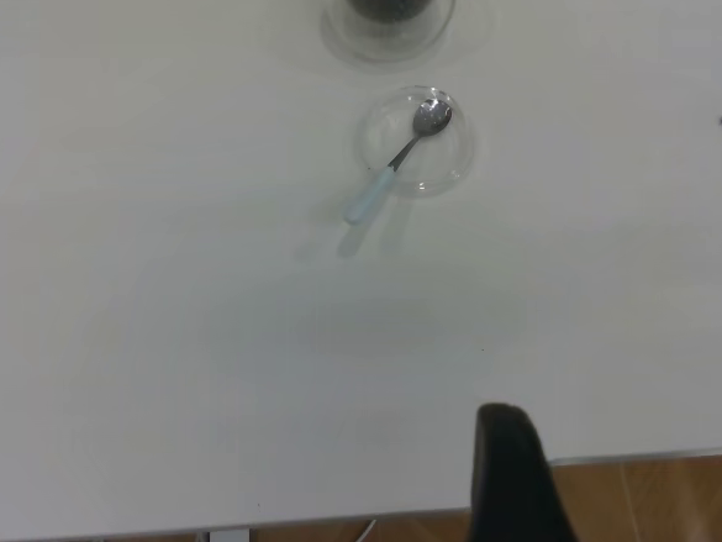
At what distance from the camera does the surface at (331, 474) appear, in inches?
18.0 inches
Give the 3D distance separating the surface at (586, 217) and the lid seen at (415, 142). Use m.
0.135 meters
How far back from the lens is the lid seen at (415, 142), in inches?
22.1 inches
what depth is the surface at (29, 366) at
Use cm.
49.1 centimeters
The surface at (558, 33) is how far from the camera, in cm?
60.5 centimeters
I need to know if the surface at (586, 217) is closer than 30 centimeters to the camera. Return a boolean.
false
